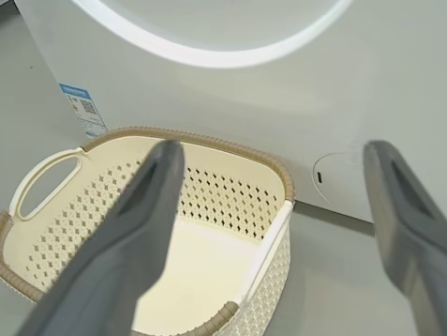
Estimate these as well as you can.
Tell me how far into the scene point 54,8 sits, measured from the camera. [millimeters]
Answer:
575 millimeters
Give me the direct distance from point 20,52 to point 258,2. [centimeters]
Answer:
91.9 centimeters
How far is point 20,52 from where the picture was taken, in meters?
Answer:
1.161 meters
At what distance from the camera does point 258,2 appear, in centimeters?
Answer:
42.8 centimeters
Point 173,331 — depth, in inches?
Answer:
19.4 inches
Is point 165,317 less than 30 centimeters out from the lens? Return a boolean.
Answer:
false
